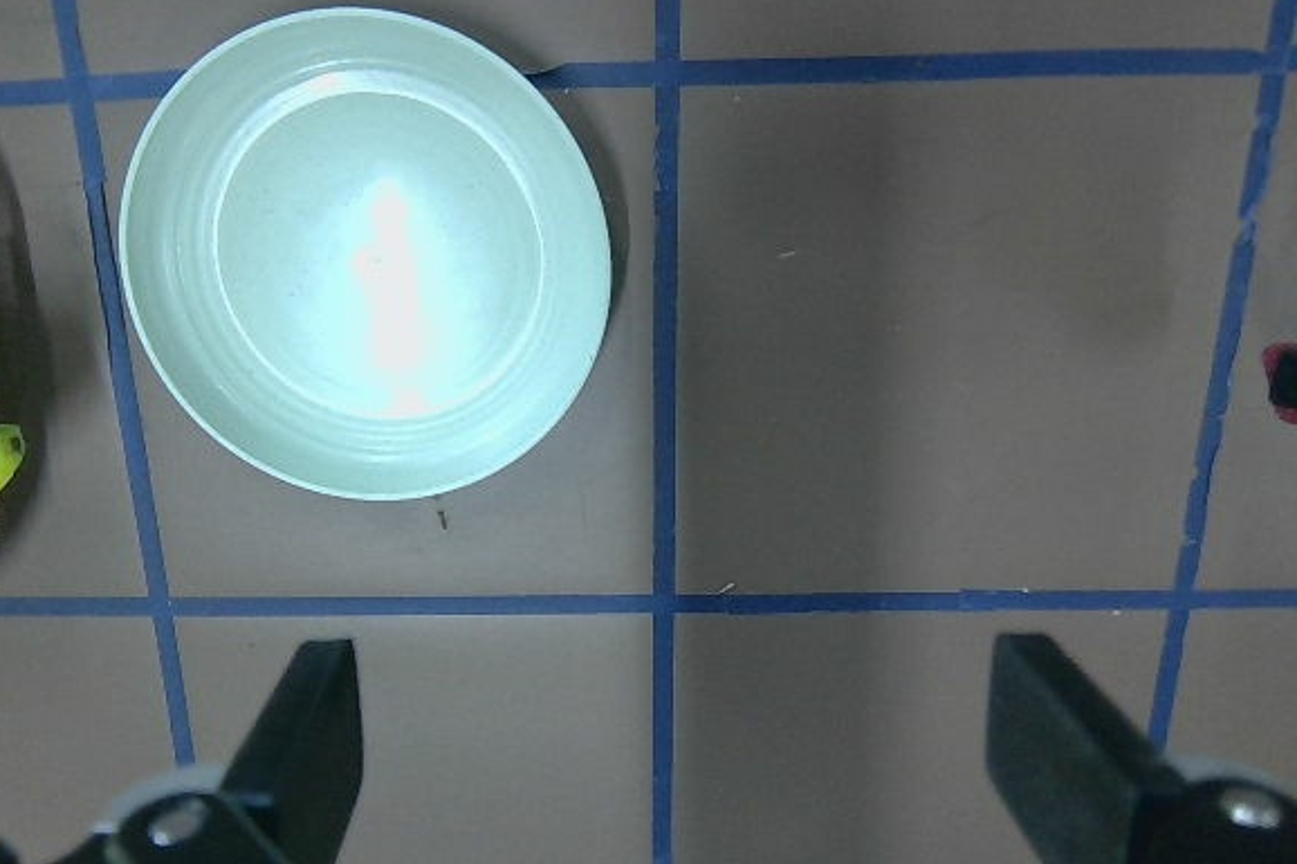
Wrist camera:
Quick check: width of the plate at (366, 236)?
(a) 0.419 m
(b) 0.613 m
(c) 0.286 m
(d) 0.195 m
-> d
